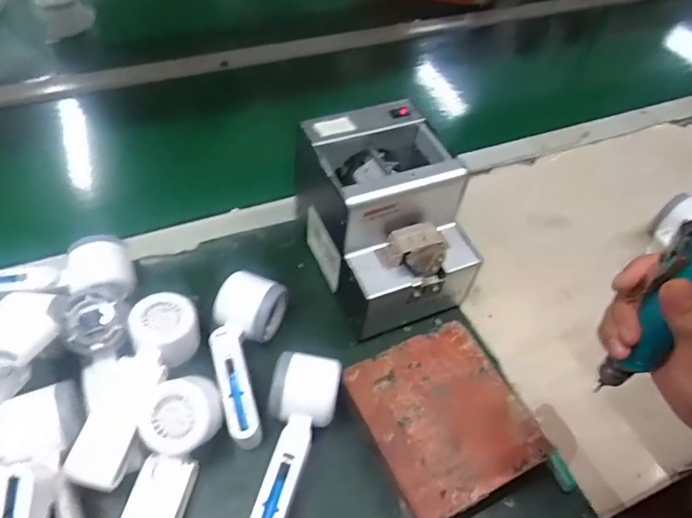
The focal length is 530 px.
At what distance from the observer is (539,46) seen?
1092 millimetres

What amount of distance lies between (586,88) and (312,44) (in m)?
0.79

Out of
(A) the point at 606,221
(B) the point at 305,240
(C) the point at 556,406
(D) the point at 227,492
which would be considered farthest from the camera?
(A) the point at 606,221

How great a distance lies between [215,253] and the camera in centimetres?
56.6

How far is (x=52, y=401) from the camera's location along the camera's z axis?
0.42 m

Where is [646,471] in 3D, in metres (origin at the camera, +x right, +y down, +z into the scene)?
(0.264, 0.187, 0.461)

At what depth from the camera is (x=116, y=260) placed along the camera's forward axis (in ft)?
1.66

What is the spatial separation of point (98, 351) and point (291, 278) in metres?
0.20

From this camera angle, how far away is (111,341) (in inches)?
17.86

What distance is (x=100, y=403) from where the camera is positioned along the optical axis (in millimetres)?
439

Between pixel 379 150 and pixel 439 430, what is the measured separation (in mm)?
268

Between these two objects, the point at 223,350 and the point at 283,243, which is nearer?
the point at 223,350

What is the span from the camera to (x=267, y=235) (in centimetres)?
59.8

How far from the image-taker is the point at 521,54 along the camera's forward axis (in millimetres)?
1092

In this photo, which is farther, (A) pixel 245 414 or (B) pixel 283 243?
(B) pixel 283 243

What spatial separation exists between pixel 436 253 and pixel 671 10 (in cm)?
114.1

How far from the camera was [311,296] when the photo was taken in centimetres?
54.4

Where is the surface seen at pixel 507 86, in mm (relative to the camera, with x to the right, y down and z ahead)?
(359, -384, 1170)

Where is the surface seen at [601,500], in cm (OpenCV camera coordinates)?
(21.7, 20.6, 44.8)

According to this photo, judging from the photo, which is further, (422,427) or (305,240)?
(305,240)

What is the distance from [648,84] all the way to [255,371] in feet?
4.50

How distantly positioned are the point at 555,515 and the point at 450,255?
9.37 inches

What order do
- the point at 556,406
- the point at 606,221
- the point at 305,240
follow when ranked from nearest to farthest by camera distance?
the point at 556,406 < the point at 305,240 < the point at 606,221
